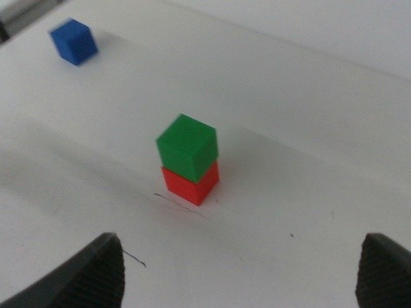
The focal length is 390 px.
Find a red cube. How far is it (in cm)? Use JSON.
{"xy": [192, 186], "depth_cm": 45.5}
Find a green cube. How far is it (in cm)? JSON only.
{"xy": [188, 147], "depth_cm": 40.4}
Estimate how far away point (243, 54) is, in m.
0.675
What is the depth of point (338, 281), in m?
0.438
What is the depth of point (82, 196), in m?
0.516
